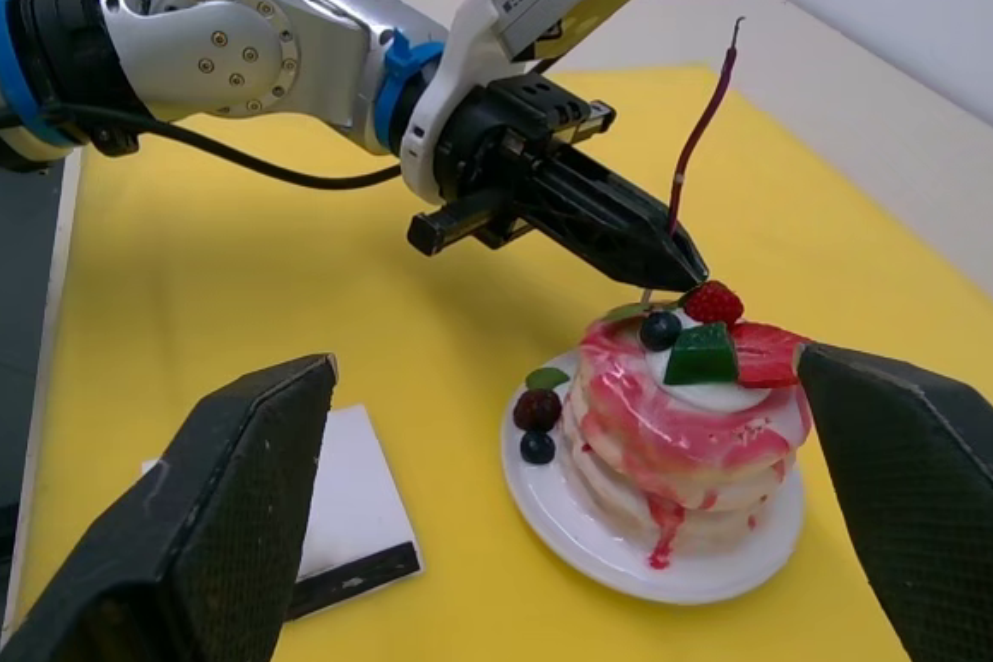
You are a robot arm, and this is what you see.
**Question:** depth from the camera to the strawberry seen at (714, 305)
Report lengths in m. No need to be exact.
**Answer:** approx. 0.22 m

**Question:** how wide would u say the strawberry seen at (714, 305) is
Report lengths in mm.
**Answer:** approx. 16 mm

